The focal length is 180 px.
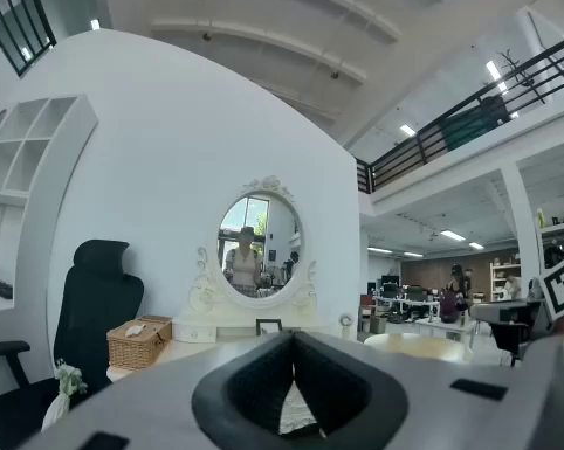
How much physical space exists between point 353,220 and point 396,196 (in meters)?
2.475

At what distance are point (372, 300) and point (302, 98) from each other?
677.8 cm

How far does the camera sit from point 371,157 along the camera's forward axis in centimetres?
530.9

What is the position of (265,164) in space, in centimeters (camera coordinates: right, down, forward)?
(-10.5, -37.4, 106.4)

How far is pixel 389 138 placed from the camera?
4.983 m

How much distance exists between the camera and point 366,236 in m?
4.659

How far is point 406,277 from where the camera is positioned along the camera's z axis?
16.763 ft

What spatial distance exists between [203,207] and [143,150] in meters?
0.550

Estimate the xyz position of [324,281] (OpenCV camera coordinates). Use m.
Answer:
(0.251, 0.330, 0.987)

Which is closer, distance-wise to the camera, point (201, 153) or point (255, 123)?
point (201, 153)

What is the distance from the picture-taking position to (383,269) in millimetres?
5076

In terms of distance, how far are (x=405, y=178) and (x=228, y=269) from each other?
3.307 metres

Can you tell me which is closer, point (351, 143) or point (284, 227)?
point (284, 227)

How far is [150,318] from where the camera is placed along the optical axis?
56.9cm

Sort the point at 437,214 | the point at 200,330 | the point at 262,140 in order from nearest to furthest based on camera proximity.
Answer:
the point at 200,330 → the point at 262,140 → the point at 437,214

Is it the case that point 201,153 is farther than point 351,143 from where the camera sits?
No

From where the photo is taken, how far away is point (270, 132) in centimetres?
115.9

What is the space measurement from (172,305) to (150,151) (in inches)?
34.52

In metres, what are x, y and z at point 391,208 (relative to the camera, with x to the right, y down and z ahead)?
(2.103, -0.350, 3.077)

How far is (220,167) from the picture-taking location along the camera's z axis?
97.3 cm

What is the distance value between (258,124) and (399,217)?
11.807 ft

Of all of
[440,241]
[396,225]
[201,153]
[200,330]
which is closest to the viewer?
[200,330]

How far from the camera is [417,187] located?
8.421 feet
